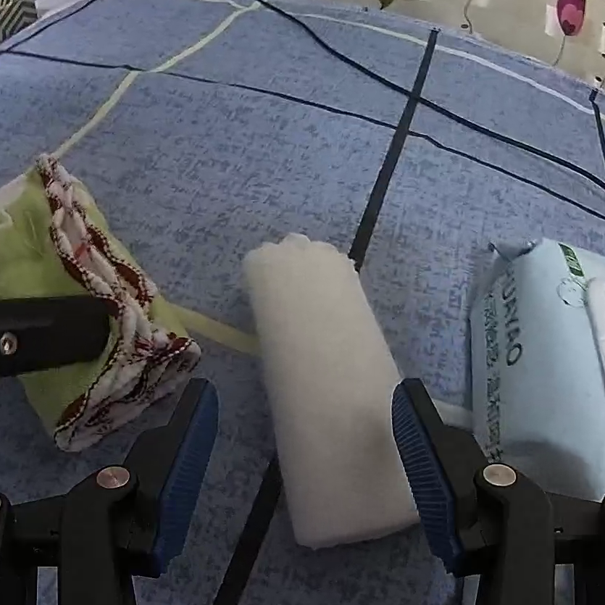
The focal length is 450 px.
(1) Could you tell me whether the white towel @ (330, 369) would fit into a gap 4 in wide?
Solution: yes
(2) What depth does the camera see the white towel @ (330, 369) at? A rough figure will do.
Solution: 0.13 m
